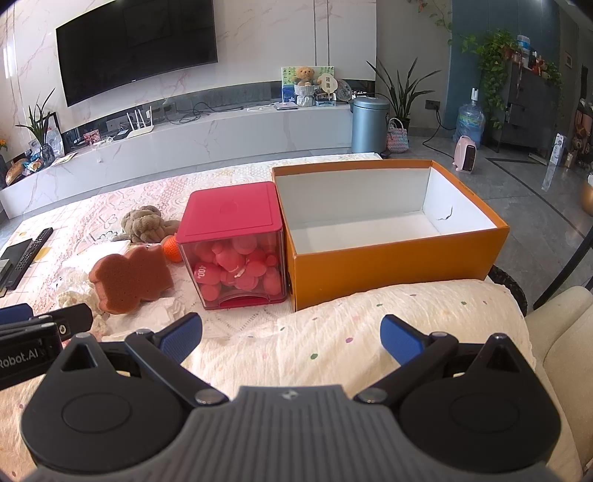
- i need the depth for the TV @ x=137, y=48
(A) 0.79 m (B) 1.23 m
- (B) 1.23 m
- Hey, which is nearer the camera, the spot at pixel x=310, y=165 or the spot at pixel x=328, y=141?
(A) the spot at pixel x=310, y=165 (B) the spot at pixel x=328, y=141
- (A) the spot at pixel x=310, y=165
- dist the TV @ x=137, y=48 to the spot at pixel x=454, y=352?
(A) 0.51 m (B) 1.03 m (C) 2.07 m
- (C) 2.07 m
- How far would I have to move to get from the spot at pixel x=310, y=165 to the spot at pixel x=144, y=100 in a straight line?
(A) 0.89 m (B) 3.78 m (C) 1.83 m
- (C) 1.83 m
